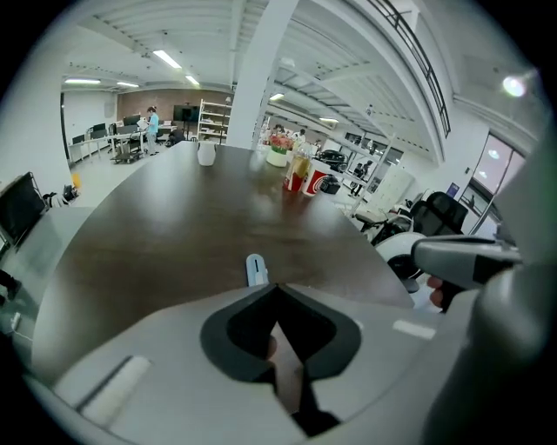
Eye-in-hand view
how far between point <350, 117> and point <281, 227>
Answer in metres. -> 2.244 meters.
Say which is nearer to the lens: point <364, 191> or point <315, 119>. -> Point <364, 191>.
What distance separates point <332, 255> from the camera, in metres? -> 0.289 meters.
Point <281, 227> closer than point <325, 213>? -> Yes.
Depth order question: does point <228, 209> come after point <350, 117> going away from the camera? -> No.
